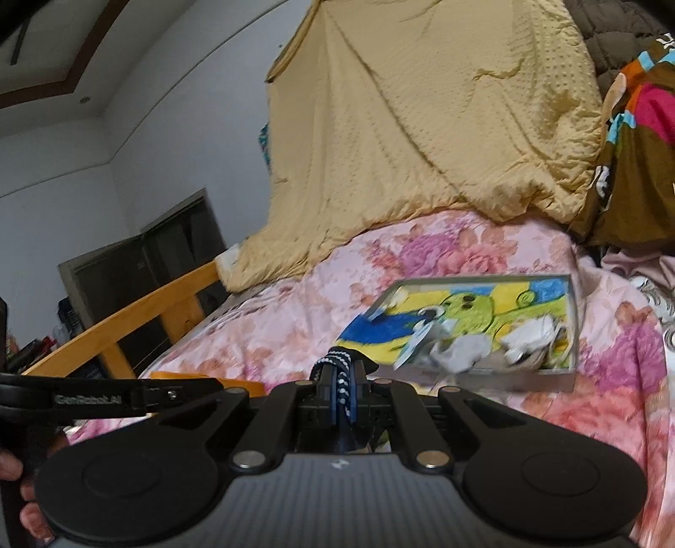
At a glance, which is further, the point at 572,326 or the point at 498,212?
the point at 498,212

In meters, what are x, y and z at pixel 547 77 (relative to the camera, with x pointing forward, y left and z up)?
(0.444, -0.447, 0.465)

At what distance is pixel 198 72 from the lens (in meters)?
1.288

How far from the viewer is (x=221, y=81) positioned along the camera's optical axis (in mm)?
1262

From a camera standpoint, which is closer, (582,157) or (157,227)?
(582,157)

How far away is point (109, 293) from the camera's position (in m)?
1.665

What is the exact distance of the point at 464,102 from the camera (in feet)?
2.469

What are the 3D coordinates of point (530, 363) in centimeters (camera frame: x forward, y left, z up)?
(27.5, -19.5, -7.5)

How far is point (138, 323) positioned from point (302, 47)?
1216 mm

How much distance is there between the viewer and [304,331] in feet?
2.014

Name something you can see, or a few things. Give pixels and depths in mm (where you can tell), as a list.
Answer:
- black-and-white striped cuff (343,367)
- wooden bed rail (139,320): 624 mm

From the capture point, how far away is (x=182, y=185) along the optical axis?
1.666 meters

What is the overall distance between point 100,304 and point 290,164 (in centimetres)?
155.7

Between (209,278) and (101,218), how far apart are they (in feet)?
6.356

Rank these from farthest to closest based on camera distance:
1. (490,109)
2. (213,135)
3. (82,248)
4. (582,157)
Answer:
1. (82,248)
2. (213,135)
3. (490,109)
4. (582,157)

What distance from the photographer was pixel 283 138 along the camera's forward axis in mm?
1147

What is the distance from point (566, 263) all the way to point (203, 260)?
1908 millimetres

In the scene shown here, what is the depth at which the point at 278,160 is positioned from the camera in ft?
3.819
